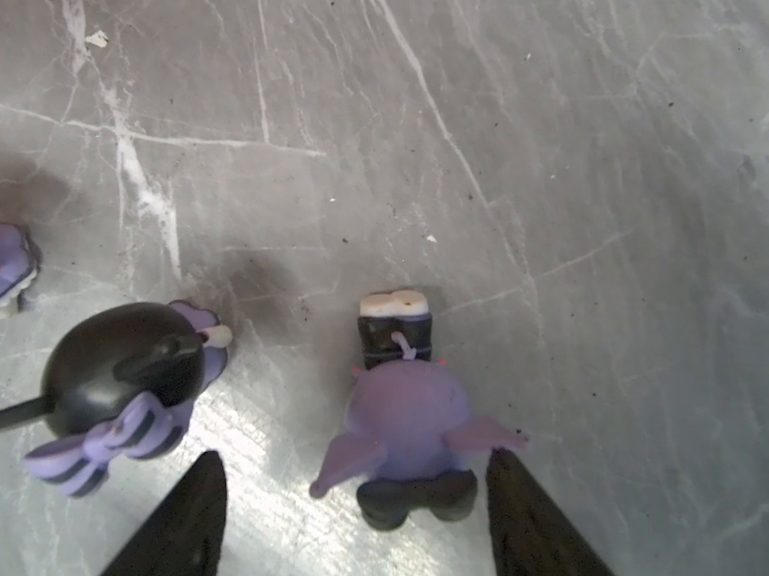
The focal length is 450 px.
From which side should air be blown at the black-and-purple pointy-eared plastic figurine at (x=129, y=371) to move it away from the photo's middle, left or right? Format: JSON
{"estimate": "right"}

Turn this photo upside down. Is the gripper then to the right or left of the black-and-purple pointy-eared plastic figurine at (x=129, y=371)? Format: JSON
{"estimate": "left"}

